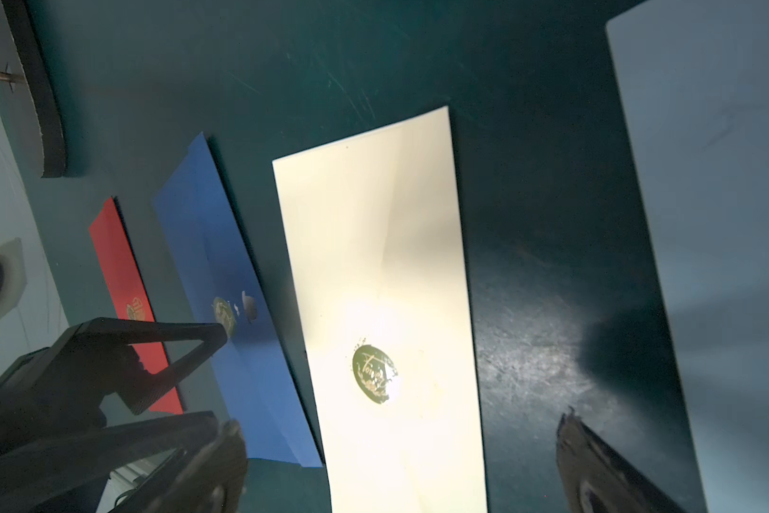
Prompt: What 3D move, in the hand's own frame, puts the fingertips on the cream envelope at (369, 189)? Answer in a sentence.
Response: The cream envelope is 0.013 metres left, 0.048 metres up and 0.084 metres forward.

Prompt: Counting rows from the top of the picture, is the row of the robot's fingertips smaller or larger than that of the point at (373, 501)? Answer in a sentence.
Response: The row number is smaller for the robot's fingertips.

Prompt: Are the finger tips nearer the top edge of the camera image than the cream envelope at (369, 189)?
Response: No.

